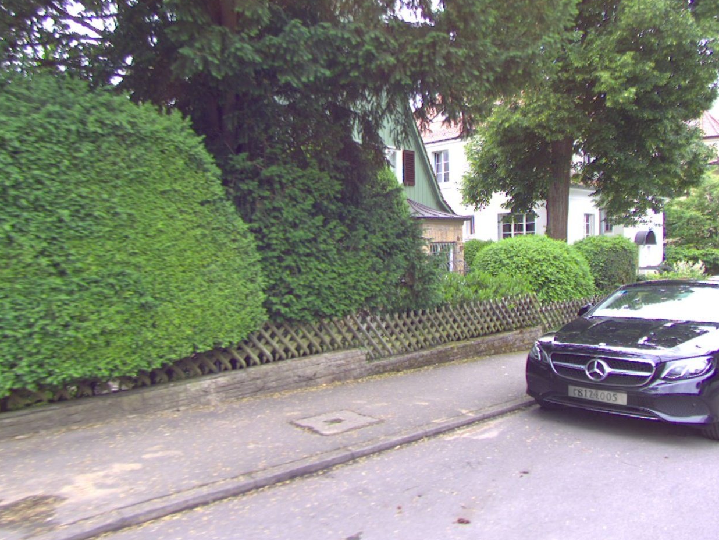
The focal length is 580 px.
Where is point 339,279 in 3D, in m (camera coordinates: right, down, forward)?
(-0.26, 0.11, 7.32)

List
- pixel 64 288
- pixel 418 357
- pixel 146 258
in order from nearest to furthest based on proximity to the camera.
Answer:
pixel 64 288, pixel 146 258, pixel 418 357

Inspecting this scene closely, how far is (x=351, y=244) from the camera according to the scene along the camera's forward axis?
7.81 m

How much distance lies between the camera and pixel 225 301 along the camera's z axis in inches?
233

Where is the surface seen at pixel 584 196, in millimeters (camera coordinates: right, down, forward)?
(9837, -3134, 26937)

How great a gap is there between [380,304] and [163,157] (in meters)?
4.53

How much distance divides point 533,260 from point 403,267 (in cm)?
463

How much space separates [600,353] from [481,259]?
28.2ft

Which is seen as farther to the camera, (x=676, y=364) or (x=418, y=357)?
(x=418, y=357)

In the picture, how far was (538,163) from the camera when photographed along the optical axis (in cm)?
2132

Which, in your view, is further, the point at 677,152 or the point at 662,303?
the point at 677,152

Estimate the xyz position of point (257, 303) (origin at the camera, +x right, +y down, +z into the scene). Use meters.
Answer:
(-1.23, 0.38, 6.83)

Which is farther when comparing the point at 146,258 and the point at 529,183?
the point at 529,183

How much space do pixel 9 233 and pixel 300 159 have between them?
4129 millimetres

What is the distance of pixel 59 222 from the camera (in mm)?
4676

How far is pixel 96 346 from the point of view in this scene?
486 centimetres

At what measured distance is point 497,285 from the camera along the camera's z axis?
1087 cm

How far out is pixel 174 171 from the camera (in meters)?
5.42

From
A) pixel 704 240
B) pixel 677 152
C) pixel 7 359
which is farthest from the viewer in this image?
pixel 704 240

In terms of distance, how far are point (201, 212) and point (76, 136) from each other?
1414 millimetres

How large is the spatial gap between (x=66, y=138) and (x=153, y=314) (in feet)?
5.56

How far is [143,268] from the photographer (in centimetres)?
523

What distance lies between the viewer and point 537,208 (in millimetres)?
22701
